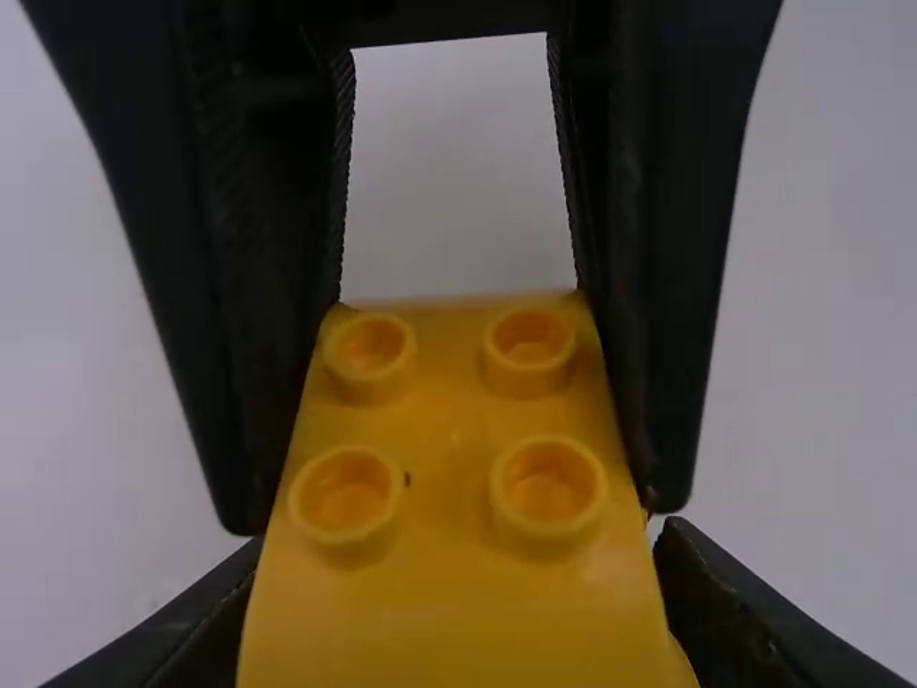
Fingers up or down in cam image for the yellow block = up
